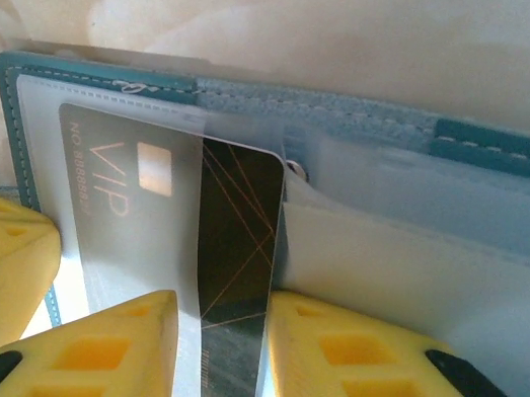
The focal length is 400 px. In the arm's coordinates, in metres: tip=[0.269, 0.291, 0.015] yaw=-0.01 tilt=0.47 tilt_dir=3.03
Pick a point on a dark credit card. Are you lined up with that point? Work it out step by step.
Dark credit card: at (236, 226)
Going straight down, the gripper lands at: (224, 308)
Gap right in the image ≈ 0.003 m
Gap up in the image ≈ 0.024 m
Image right, in the arm's axes = (cos(yaw), sin(yaw)) = (cos(-0.01), sin(-0.01)) = (1.000, -0.010)
Image up, in the arm's axes = (-sin(yaw), cos(yaw)) = (0.010, 1.000)
Move = gap right × image right + gap up × image up = 0.003 × (1.000, -0.010) + 0.024 × (0.010, 1.000) = (0.003, 0.024) m
Target = tip + move = (0.269, 0.291) + (0.003, 0.024) = (0.272, 0.315) m
Length of the move = √(0.003² + 0.024²) = 0.024 m
Lined up (within 0.02 m)? 0.024 ≥ 0.02, so no
